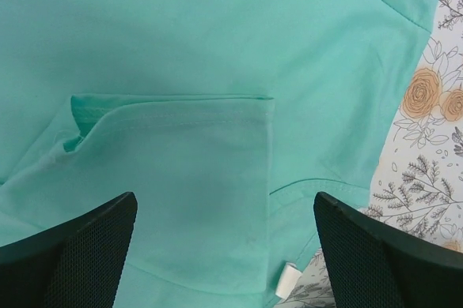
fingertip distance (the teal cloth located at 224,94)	7.7 centimeters.
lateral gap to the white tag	Right 5.1 centimeters.
